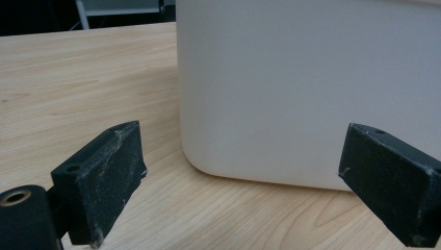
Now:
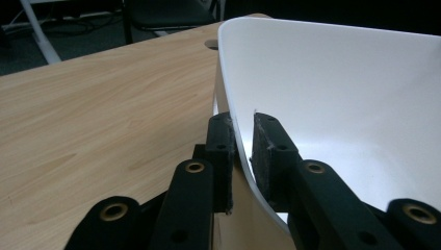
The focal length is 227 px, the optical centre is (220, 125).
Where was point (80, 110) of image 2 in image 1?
[108, 57]
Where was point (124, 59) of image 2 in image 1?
[151, 31]
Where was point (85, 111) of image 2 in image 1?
[112, 58]
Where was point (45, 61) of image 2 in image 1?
hidden
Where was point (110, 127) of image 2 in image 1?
[130, 68]
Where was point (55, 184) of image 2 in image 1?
[77, 95]
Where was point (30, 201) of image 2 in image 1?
[56, 102]
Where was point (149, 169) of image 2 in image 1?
[156, 96]
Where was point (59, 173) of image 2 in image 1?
[82, 89]
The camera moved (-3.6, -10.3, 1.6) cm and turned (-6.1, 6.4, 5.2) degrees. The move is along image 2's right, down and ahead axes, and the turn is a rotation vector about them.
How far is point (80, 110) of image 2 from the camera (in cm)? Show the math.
Same point in image 1: (108, 57)
Lens distortion: small
Without the rotation = (108, 57) rotated by (6.1, -6.4, -5.2) degrees = (62, 37)
Shift in y = 37 - 110 = -73 px
Pixels from centre = 37 - 125 = -88 px
Depth = (focal length × move down - pixels from centre × move ahead) / shift = (227 × (-10.3) - (-88) × 1.6) / (-73) = (-2338.1 - (-140.8)) / (-73) = -2197.3 / (-73) = 30.1 cm
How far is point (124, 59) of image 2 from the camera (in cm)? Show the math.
Same point in image 1: (151, 31)
Lens distortion: small
Without the rotation = (151, 31) rotated by (6.1, -6.4, -5.2) degrees = (107, 5)
Shift in y = 5 - 59 = -54 px
Pixels from centre = 5 - 125 = -120 px
Depth = (focal length × move down - pixels from centre × move ahead) / shift = (227 × (-10.3) - (-120) × 1.6) / (-54) = (-2338.1 - (-192)) / (-54) = -2146.1 / (-54) = 39.7 cm
